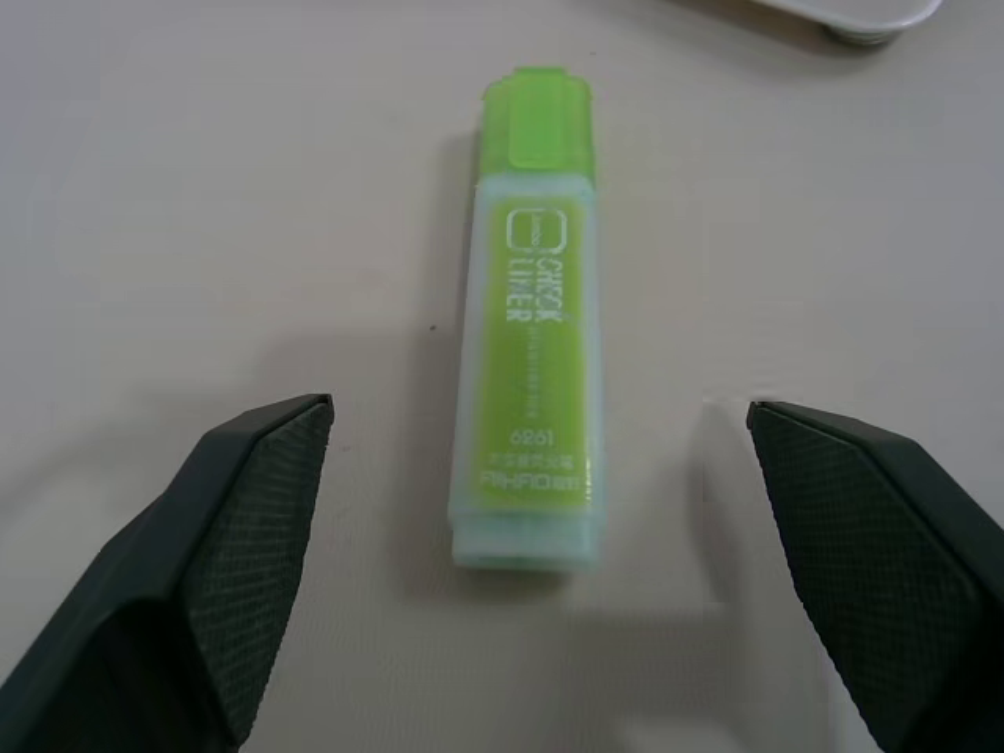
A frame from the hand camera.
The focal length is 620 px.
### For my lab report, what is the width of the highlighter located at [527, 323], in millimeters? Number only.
23

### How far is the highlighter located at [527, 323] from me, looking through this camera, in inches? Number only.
4.0

